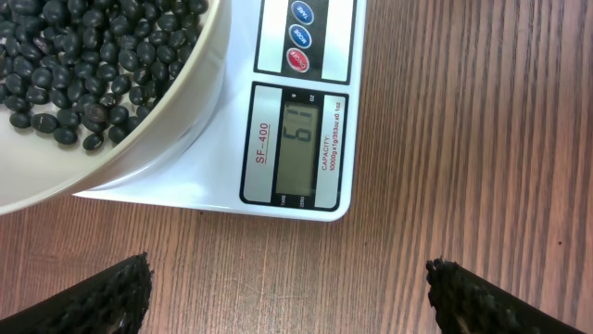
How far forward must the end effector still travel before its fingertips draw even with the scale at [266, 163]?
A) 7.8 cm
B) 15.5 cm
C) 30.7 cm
A
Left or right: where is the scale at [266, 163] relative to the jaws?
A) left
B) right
A
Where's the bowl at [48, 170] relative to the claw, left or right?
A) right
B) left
B
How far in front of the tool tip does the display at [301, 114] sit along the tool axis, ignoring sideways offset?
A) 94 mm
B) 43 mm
A
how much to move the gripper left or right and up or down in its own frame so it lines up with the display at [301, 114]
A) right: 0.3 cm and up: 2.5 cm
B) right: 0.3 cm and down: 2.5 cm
A
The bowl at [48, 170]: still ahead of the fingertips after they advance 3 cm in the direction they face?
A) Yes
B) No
A
